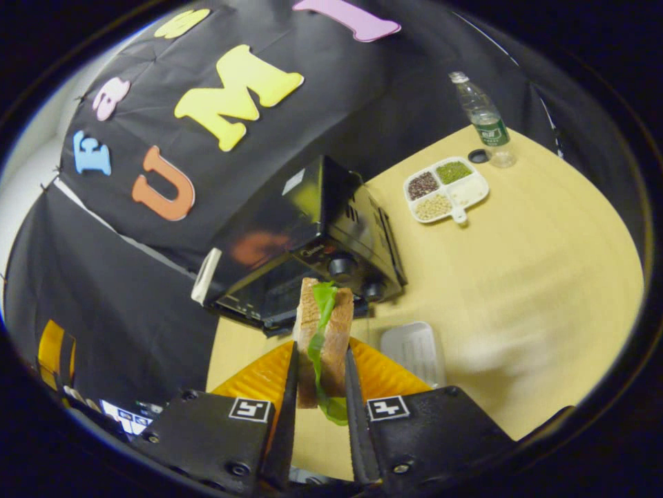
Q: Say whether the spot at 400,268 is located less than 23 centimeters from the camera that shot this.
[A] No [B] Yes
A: [A] No
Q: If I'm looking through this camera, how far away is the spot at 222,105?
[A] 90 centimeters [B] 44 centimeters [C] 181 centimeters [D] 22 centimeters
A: [B] 44 centimeters
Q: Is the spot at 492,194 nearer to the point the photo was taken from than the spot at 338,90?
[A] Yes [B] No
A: [A] Yes
